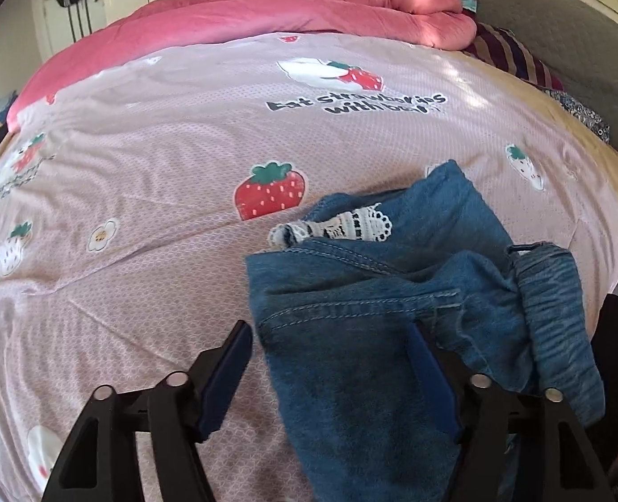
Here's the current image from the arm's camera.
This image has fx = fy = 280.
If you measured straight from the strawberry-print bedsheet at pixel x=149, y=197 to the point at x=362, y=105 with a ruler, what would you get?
25.7 centimeters
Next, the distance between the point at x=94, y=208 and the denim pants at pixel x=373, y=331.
25.9 centimeters
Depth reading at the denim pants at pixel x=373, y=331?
10.8 centimeters
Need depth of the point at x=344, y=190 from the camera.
21.4 centimeters
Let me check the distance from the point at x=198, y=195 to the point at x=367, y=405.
19.3 centimeters
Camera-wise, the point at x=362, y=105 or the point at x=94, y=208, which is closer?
the point at x=94, y=208
